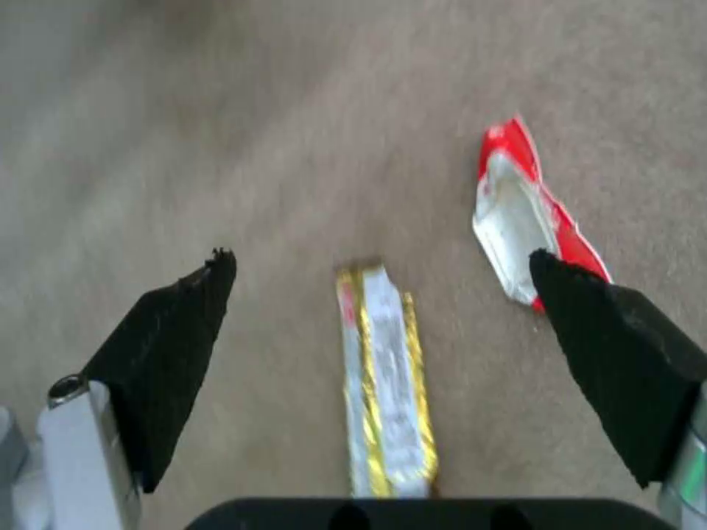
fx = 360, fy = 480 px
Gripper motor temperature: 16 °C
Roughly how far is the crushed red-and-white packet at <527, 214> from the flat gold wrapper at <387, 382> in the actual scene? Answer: 17 centimetres
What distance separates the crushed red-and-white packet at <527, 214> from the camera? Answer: 32 centimetres
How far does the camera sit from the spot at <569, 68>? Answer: 41 centimetres
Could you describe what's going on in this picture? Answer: A gripper with two dark, rough-edged fingers is held over a plain greyish-brown surface. Between and near the fingers lie a gold and silver wrapper and a crumpled red and white packet. The picture is somewhat blurry.
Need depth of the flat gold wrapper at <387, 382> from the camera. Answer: 32 centimetres
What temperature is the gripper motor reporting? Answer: 16 °C
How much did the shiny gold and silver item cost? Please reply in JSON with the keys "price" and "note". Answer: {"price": null, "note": "The price can't be told from the photo."}
